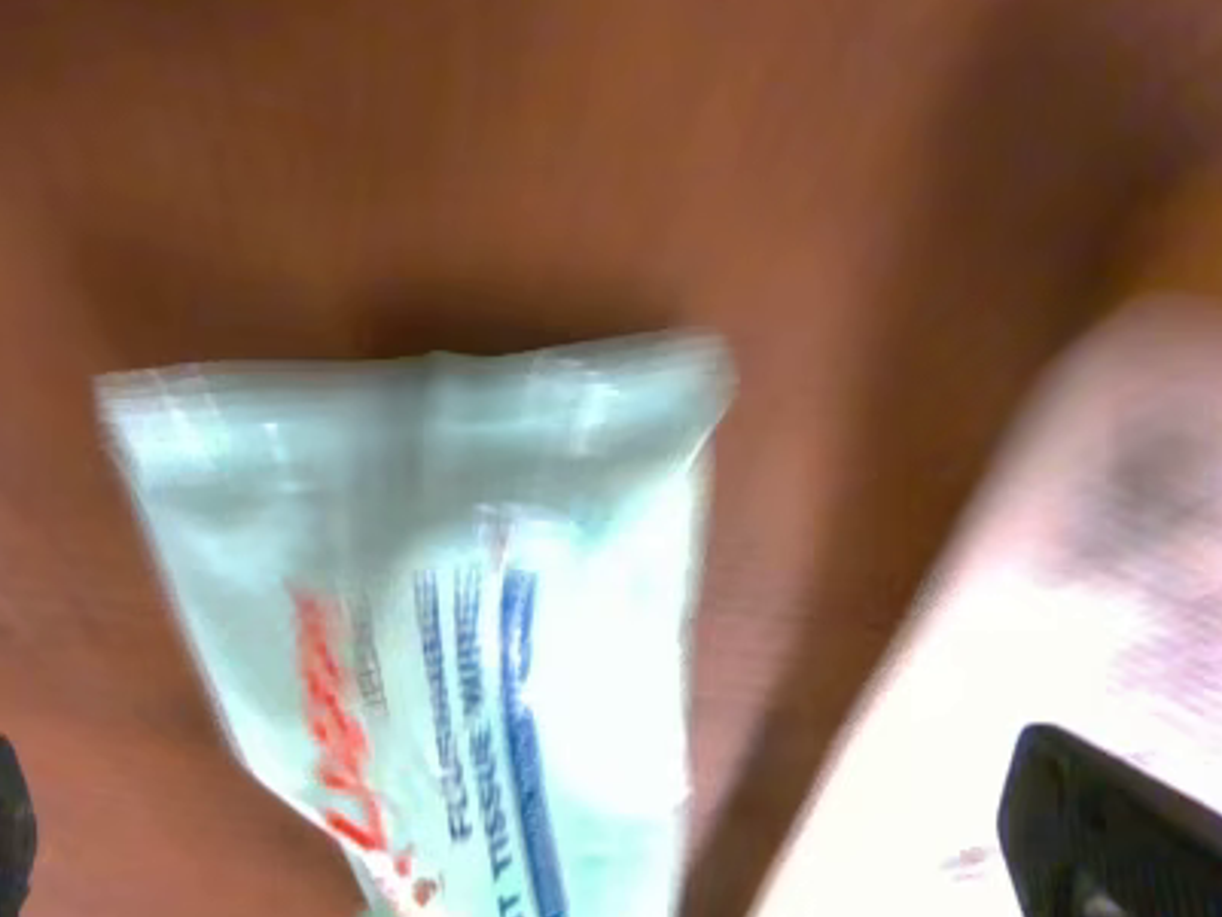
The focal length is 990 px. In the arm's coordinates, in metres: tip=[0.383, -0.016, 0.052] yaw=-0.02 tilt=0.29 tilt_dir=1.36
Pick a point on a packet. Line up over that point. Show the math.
Packet: pixel (422, 516)
Spot straight below the gripper: (505, 686)
Offset right in the image: about -0.010 m
Offset up in the image: about 0.020 m
Image right, in the arm's axes = (cos(yaw), sin(yaw)) = (cos(-0.02), sin(-0.02)) = (1.000, -0.020)
Image up, in the arm's axes = (-sin(yaw), cos(yaw)) = (0.020, 1.000)
Move = offset right * image right + offset up * image up = -0.010 * (1.000, -0.020) + 0.020 * (0.020, 1.000) = (-0.010, 0.020) m
Target = tip + move = (0.383, -0.016) + (-0.010, 0.020) = (0.373, 0.004) m
Distance to move = sqrt((-0.010)^2 + 0.020^2) = 0.022 m
Lined up before the move (within 0.02 m)? 0.022 >= 0.02, so no
